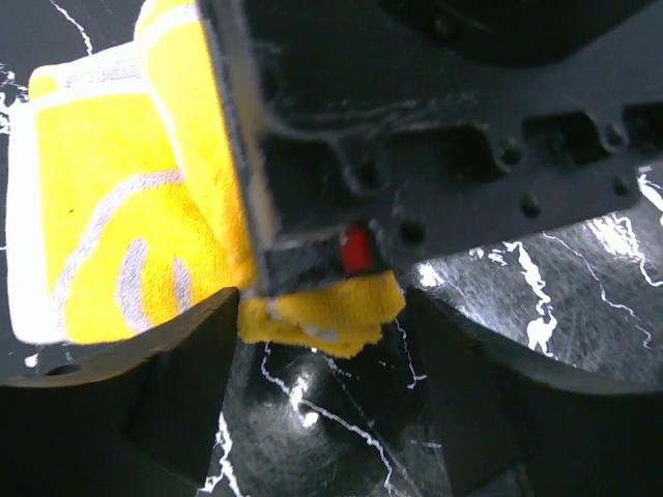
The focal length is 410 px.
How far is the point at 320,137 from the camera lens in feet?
0.133

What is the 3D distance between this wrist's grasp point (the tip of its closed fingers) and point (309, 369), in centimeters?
3.5

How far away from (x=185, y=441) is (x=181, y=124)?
0.096 meters

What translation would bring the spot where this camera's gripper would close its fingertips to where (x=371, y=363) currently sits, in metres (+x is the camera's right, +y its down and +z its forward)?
(0.017, 0.026, 0.015)

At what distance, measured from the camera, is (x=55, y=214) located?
0.171 meters

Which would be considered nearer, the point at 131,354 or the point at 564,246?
the point at 131,354

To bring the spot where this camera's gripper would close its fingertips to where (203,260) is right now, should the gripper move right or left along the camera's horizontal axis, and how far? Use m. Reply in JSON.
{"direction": "left", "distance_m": 0.050}

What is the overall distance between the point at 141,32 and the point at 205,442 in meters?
0.133

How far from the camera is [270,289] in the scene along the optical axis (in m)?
0.061

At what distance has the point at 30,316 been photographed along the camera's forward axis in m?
0.168

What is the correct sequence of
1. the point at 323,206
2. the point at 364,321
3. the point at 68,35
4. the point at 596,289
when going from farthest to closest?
the point at 68,35
the point at 596,289
the point at 364,321
the point at 323,206

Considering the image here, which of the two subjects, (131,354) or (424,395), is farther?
(424,395)

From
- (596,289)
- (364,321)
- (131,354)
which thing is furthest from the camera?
(596,289)

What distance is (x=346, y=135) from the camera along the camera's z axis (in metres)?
0.042

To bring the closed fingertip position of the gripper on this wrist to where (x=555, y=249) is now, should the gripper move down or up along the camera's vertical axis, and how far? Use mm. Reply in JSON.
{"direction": "up", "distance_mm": 21}

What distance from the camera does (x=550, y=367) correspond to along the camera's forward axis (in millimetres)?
82

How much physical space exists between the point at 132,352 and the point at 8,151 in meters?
0.164

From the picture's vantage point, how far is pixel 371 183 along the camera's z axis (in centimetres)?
4.5

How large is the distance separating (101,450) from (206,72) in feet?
0.360

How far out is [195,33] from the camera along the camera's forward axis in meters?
0.126

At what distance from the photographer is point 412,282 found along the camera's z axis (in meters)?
0.164

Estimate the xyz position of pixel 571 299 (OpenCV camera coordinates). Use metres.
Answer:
(0.093, 0.019, 0.156)

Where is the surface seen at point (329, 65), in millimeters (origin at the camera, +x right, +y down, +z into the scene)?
(0, -19, 41)

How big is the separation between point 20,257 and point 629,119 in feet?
0.702

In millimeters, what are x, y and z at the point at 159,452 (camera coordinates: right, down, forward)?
(-34, 39, 78)

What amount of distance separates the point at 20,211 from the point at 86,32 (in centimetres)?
9.0

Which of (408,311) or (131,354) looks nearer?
(131,354)
